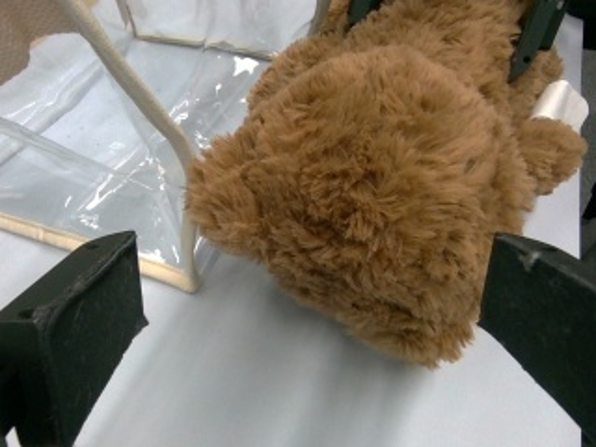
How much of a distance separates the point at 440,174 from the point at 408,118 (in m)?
0.022

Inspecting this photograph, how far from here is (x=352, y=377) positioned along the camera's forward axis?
0.688 feet

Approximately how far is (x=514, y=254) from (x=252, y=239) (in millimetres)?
97

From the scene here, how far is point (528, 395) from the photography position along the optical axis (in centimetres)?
20.5

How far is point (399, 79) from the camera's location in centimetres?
14.3

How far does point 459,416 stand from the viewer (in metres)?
0.199

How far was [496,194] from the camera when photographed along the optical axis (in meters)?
0.150

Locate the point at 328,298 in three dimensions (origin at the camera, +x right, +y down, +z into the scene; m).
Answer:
(0.013, 0.031, 0.170)

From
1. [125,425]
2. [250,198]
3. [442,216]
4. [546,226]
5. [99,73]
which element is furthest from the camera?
[99,73]

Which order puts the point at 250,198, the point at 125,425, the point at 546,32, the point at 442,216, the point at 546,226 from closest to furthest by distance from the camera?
the point at 442,216, the point at 250,198, the point at 125,425, the point at 546,32, the point at 546,226

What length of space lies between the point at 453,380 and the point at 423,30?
0.173m

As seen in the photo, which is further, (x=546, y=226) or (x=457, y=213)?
(x=546, y=226)

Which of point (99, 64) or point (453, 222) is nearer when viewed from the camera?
point (453, 222)

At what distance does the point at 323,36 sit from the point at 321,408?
0.194 metres

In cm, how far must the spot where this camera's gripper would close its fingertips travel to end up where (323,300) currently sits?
6.5

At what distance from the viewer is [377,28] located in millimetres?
198

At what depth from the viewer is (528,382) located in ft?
0.686

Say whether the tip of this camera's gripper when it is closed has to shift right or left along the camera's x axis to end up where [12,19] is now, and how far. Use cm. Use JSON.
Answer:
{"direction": "left", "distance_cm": 9.3}

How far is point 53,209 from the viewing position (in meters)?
0.270

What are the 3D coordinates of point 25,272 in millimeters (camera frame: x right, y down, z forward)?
(-170, 31, 241)

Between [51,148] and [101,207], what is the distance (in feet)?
0.270

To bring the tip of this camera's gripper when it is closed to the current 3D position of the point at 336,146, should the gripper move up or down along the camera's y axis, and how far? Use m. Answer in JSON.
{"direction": "up", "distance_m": 0.034}

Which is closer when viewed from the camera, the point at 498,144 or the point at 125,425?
the point at 498,144

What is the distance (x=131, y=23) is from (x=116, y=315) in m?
0.428

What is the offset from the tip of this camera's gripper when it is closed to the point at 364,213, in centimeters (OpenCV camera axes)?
(1.8, -1.1, 2.1)

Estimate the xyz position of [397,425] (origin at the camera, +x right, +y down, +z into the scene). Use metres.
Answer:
(0.048, 0.097, 0.196)

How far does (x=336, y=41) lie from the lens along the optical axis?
0.696ft
